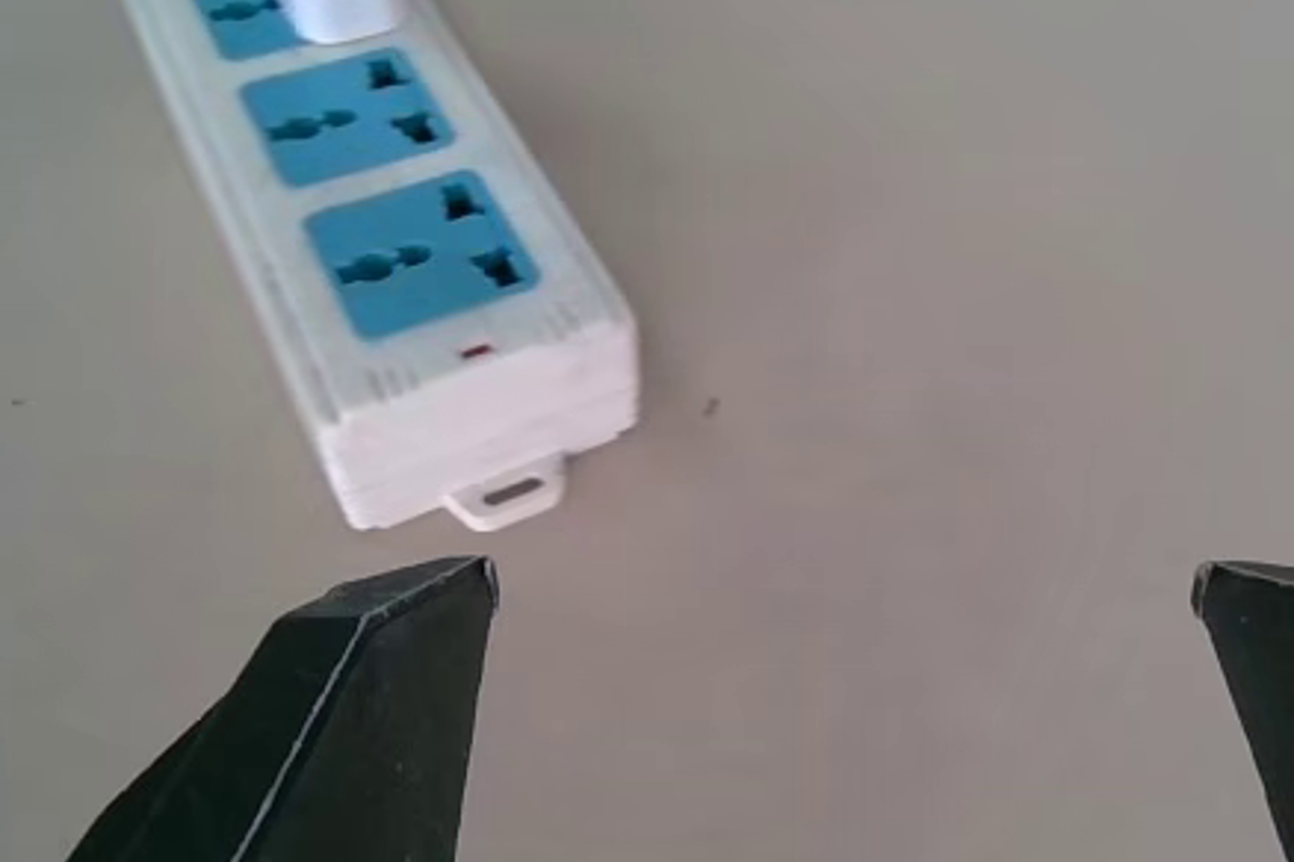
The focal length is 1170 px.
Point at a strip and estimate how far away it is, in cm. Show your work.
Position in the image: (370, 190)
Edges: (222, 227), (499, 108)
Apparent size = √((499 − 222)² + (227 − 108)²) = 301 px
Actual size ≈ 5.7 cm
Depth = focal length × actual size ÷ apparent size = 1170 × 5.7 ÷ 301 = 22.2 cm
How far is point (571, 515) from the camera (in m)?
0.223
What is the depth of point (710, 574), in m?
0.220
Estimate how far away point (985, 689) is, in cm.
21.2
